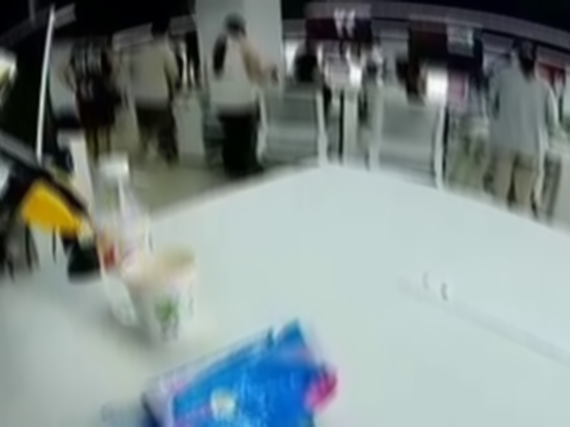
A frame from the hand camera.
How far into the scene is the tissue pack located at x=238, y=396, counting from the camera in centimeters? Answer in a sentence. Along the camera's viewing axis, the tissue pack located at x=238, y=396 is 28.6 centimetres out.
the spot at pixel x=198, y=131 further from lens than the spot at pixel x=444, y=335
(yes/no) yes
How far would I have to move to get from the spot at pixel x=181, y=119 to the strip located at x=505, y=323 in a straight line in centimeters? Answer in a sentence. The direct distance between the spot at pixel x=181, y=119 and the strip located at x=505, y=323 works out to 397.7 centimetres.
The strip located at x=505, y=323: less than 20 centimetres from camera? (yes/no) no
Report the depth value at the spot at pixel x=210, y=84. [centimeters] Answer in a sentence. The spot at pixel x=210, y=84 sits 326.1 centimetres from the camera.
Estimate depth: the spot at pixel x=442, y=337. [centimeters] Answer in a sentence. The distance from the camera to the spot at pixel x=442, y=337 is 43.4 centimetres.
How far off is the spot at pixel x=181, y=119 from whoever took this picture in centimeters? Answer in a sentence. From the viewpoint of this photo, the spot at pixel x=181, y=119 is 407.6 centimetres away.
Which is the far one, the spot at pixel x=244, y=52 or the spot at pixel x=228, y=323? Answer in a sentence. Of the spot at pixel x=244, y=52 and the spot at pixel x=228, y=323, the one with the larger depth is the spot at pixel x=244, y=52.
